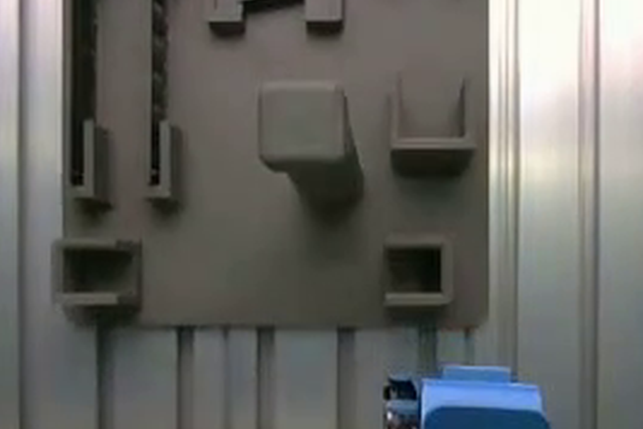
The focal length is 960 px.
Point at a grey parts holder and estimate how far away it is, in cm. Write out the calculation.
Pixel: (275, 37)
Endpoints: (66, 97), (487, 97)
Size in pixels = 487 − 66 = 421 px
Real size ≈ 19.9 cm
Distance = focal length × real size ÷ size in pixels = 960 × 19.9 ÷ 421 = 45.4 cm
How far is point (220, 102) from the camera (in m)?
0.46
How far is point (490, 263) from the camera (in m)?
0.47
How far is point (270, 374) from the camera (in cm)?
47.2
